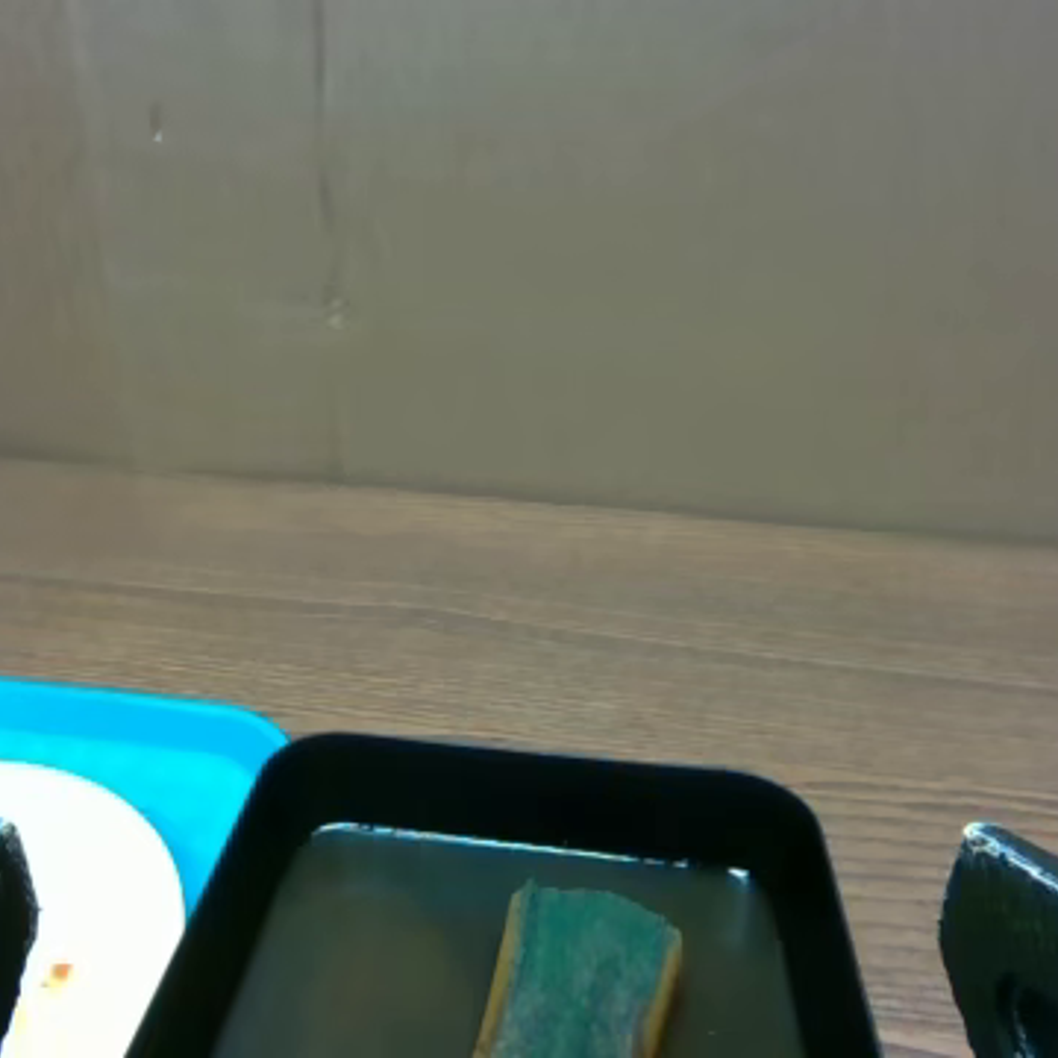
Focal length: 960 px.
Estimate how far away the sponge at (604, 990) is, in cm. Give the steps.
Actual size ≈ 5.0 cm
Edges: (498, 964), (669, 1006)
Apparent size = √((669 - 498)² + (1006 - 964)²) = 176 px
Distance = focal length · actual size / apparent size = 960 · 5.0 / 176 = 27.3 cm
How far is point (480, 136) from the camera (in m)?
0.544
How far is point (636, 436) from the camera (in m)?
0.614
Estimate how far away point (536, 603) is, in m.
0.514
